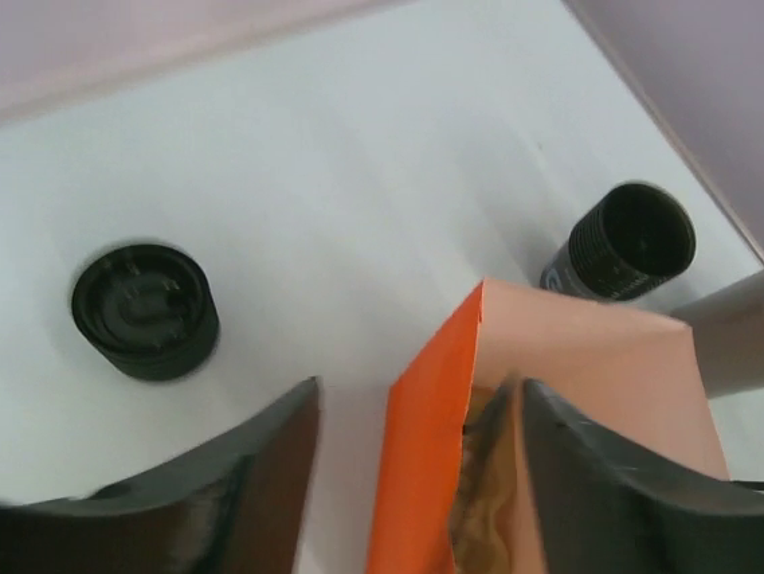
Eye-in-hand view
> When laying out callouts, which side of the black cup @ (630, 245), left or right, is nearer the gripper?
left
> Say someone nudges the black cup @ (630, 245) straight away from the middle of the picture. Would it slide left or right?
right
